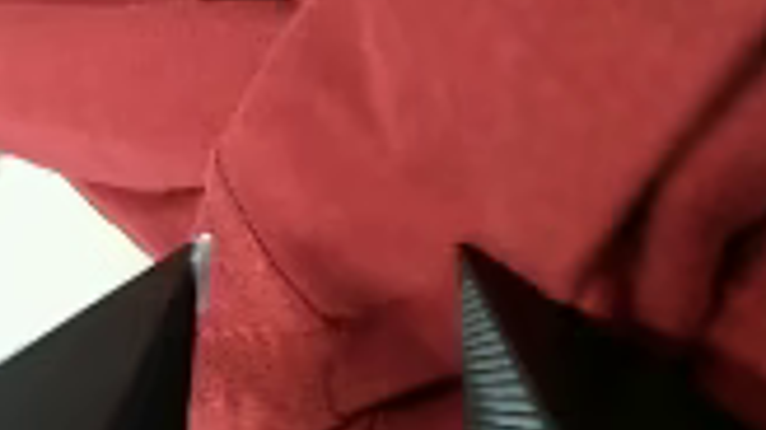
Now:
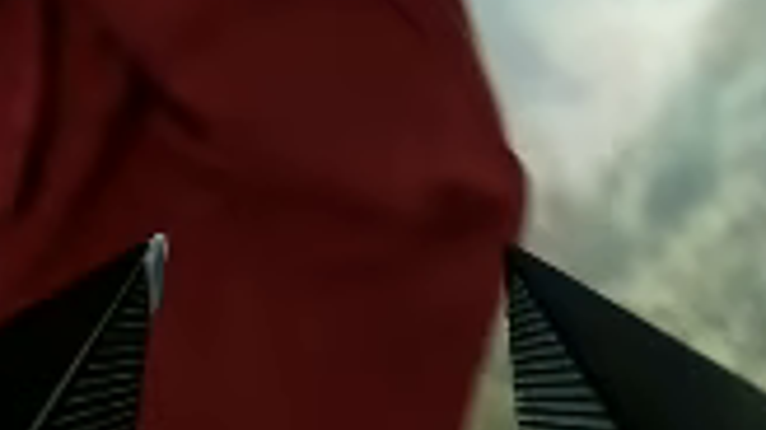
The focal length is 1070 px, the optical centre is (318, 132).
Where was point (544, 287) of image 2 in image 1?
on the gripper
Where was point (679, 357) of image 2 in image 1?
on the gripper
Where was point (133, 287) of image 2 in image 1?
on the gripper
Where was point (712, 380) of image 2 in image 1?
on the gripper
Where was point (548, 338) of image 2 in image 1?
on the gripper
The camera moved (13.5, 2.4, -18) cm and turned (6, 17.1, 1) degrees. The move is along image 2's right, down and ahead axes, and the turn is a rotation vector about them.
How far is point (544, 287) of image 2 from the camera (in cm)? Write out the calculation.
In image 1: it moves with the camera, so can't triangulate
Depth ≈ 17.6 cm
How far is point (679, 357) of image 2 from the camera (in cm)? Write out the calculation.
In image 1: it moves with the camera, so can't triangulate
Depth ≈ 14.8 cm
